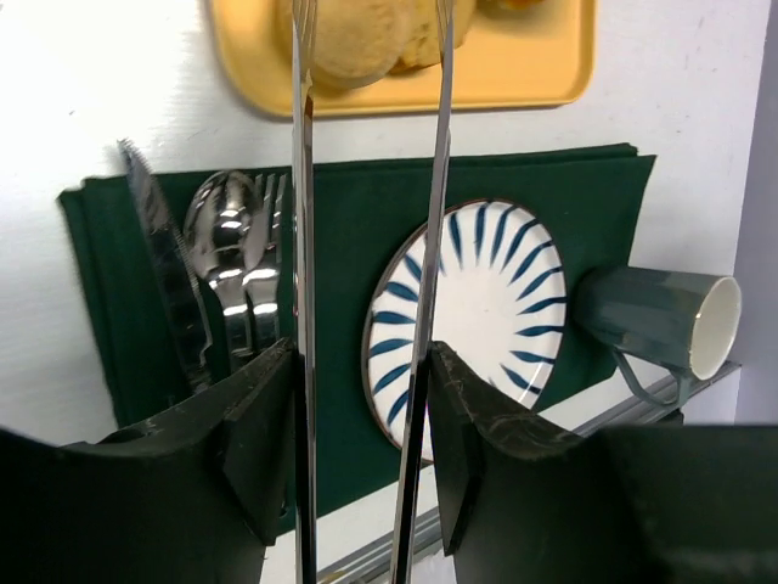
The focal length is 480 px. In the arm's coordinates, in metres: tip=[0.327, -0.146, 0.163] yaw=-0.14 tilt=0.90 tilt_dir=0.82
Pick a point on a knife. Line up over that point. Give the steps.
Knife: pixel (176, 282)
Going straight down, the gripper lands at: (230, 290)
Gap right in the image ≈ -0.027 m
Gap up in the image ≈ 0.006 m
Image right, in the arm's axes = (cos(yaw), sin(yaw)) = (cos(-0.14), sin(-0.14)) = (0.990, -0.140)
Image up, in the arm's axes = (-sin(yaw), cos(yaw)) = (0.140, 0.990)
Move = gap right * image right + gap up * image up = -0.027 * (0.990, -0.140) + 0.006 * (0.140, 0.990) = (-0.026, 0.010) m
Target = tip + move = (0.327, -0.146) + (-0.026, 0.010) = (0.301, -0.136) m
Distance to move = sqrt((-0.026)^2 + 0.010^2) = 0.028 m
Lined up already (within 0.02 m)? 0.028 >= 0.02, so no
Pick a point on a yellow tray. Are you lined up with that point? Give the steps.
Yellow tray: pixel (525, 57)
Going straight down, the gripper lands at: (230, 290)
Gap right in the image ≈ 0.235 m
Gap up in the image ≈ 0.154 m
Image right, in the arm's axes = (cos(yaw), sin(yaw)) = (cos(-0.14), sin(-0.14)) = (0.990, -0.140)
Image up, in the arm's axes = (-sin(yaw), cos(yaw)) = (0.140, 0.990)
Move = gap right * image right + gap up * image up = 0.235 * (0.990, -0.140) + 0.154 * (0.140, 0.990) = (0.254, 0.120) m
Target = tip + move = (0.327, -0.146) + (0.254, 0.120) = (0.581, -0.026) m
Distance to move = sqrt(0.254^2 + 0.120^2) = 0.281 m
Lined up (within 0.02 m)? 0.281 >= 0.02, so no
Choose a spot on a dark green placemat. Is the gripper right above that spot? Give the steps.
Dark green placemat: pixel (585, 194)
Going straight down, the gripper lands at: (230, 290)
Gap right in the image ≈ 0.304 m
Gap up in the image ≈ 0.054 m
Image right, in the arm's axes = (cos(yaw), sin(yaw)) = (cos(-0.14), sin(-0.14)) = (0.990, -0.140)
Image up, in the arm's axes = (-sin(yaw), cos(yaw)) = (0.140, 0.990)
Move = gap right * image right + gap up * image up = 0.304 * (0.990, -0.140) + 0.054 * (0.140, 0.990) = (0.309, 0.011) m
Target = tip + move = (0.327, -0.146) + (0.309, 0.011) = (0.636, -0.135) m
Distance to move = sqrt(0.309^2 + 0.011^2) = 0.309 m
Lined up (within 0.02 m)? 0.309 >= 0.02, so no
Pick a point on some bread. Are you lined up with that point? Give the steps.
Bread: pixel (362, 35)
Going straight down, the gripper lands at: (230, 290)
Gap right in the image ≈ 0.062 m
Gap up in the image ≈ 0.128 m
Image right, in the arm's axes = (cos(yaw), sin(yaw)) = (cos(-0.14), sin(-0.14)) = (0.990, -0.140)
Image up, in the arm's axes = (-sin(yaw), cos(yaw)) = (0.140, 0.990)
Move = gap right * image right + gap up * image up = 0.062 * (0.990, -0.140) + 0.128 * (0.140, 0.990) = (0.079, 0.118) m
Target = tip + move = (0.327, -0.146) + (0.079, 0.118) = (0.406, -0.028) m
Distance to move = sqrt(0.079^2 + 0.118^2) = 0.142 m
Lined up (within 0.02 m)? 0.142 >= 0.02, so no
